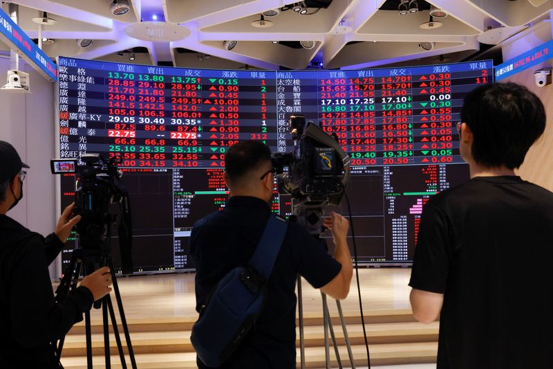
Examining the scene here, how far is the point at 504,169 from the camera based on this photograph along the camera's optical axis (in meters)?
1.23

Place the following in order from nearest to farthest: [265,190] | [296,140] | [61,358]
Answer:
1. [265,190]
2. [296,140]
3. [61,358]

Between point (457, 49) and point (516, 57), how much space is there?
85 cm

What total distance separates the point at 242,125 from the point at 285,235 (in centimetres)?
470

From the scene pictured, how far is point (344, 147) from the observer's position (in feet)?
20.2

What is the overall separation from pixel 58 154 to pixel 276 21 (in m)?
3.03

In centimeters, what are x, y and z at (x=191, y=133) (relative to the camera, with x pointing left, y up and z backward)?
(107, 64, -598)

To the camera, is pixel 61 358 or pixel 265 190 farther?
pixel 61 358

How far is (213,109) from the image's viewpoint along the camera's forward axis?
6.07m

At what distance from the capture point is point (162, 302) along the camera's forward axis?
181 inches

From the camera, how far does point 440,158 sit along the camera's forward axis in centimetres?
608

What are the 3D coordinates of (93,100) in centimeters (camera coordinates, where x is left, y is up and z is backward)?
(219, 101, -565)

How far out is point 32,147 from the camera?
223 inches

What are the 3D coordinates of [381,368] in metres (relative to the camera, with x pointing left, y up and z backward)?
(-0.81, -1.41, -3.63)

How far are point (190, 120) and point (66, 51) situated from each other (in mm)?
2062

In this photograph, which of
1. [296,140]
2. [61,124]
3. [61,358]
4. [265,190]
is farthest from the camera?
[61,124]

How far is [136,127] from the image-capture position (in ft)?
19.0

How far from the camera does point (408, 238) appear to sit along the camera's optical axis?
6086 millimetres

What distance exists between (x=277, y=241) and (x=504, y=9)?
5.00 meters

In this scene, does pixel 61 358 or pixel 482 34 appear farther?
pixel 482 34

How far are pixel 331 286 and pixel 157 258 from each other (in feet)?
14.9

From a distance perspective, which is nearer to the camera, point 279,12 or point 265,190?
point 265,190

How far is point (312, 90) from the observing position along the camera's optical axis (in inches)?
247
